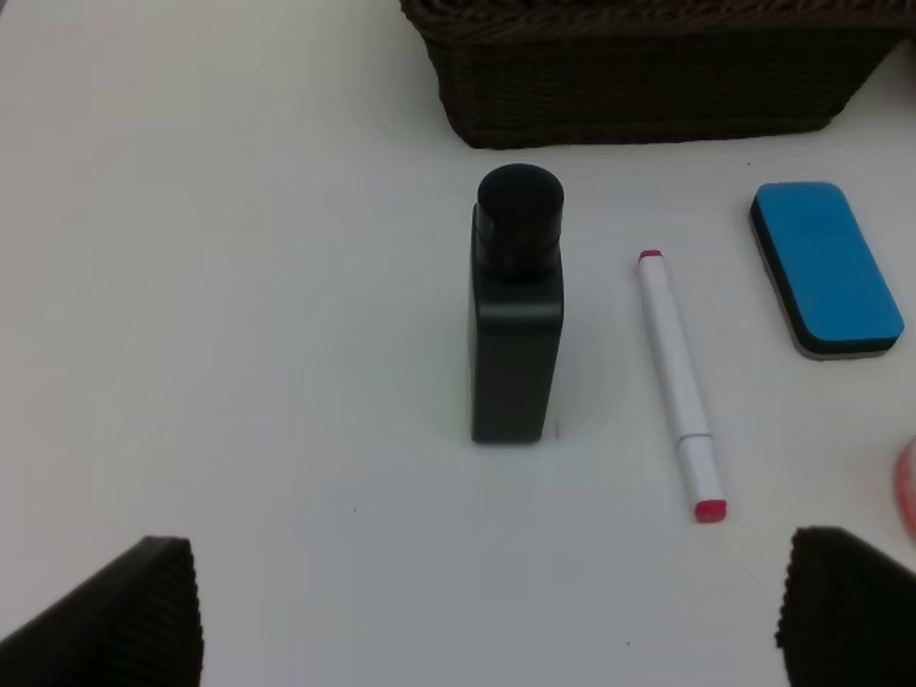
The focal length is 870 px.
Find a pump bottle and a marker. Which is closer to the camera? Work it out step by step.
Pump bottle: at (515, 327), depth ≈ 33.3 cm
Marker: at (676, 384), depth ≈ 42.1 cm
Depths: 33.3 < 42.1
Answer: pump bottle
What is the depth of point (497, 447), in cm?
41.3
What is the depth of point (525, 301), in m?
0.332
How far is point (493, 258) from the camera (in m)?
0.328
